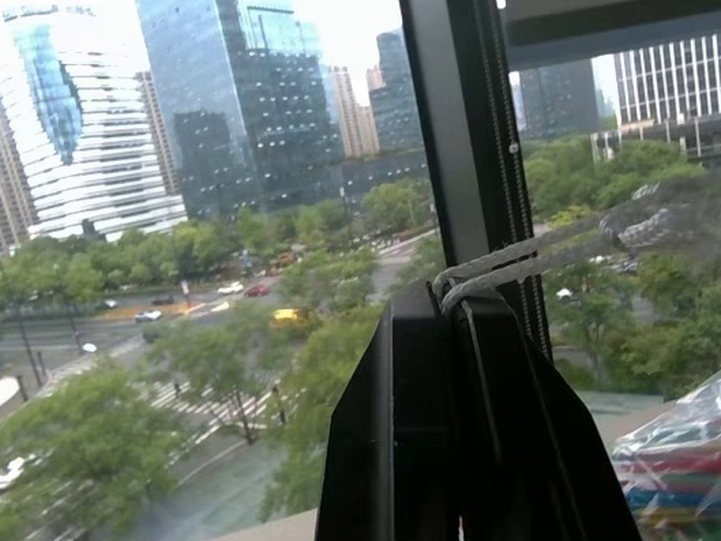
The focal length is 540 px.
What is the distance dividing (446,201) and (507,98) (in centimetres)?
19.0

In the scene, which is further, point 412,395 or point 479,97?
point 479,97

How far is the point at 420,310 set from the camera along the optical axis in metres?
0.082

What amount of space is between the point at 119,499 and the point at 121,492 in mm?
12

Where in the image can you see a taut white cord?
(548, 247)

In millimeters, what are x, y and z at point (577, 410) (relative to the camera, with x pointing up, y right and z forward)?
(-17, 27, 66)

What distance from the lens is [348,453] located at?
6.5 centimetres

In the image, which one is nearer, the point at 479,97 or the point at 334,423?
the point at 334,423

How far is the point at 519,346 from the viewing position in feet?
0.237

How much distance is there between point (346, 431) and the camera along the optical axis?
0.222 feet

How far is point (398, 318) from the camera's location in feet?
0.263

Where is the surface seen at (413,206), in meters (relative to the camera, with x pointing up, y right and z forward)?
(0.102, 0.086, 0.861)

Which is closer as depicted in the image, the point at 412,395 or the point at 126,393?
the point at 412,395

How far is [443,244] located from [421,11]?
0.347 metres

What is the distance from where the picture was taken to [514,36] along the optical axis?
0.649m

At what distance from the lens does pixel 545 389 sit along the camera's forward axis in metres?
0.067

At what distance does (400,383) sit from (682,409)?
378 mm

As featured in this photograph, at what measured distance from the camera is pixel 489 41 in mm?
640
